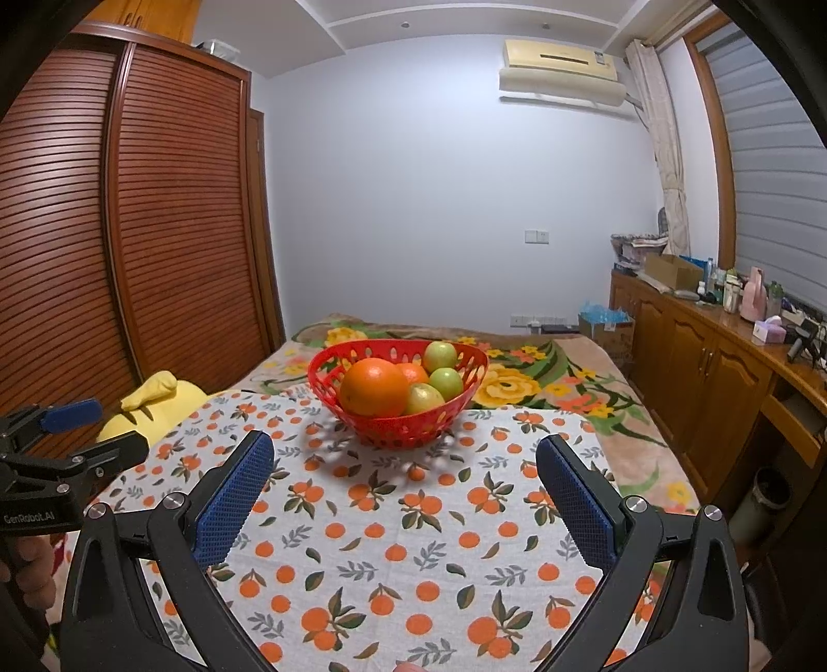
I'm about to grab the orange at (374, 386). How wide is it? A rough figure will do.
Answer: approximately 3 in
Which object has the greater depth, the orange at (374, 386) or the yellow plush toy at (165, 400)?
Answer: the yellow plush toy
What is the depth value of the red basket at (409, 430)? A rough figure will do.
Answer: approximately 14 in
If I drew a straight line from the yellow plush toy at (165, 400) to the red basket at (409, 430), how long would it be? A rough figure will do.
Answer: approximately 29 in
